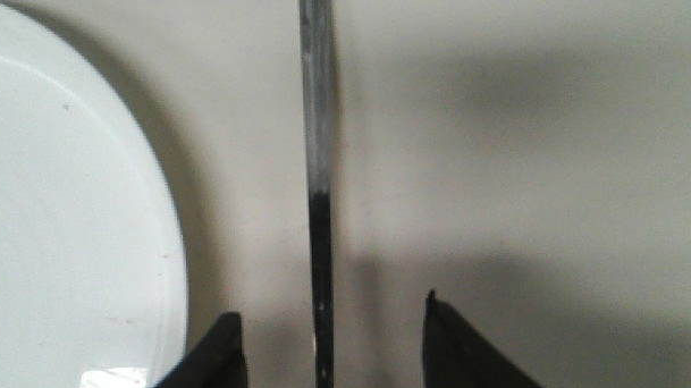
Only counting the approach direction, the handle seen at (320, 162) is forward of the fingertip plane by 0.06m.
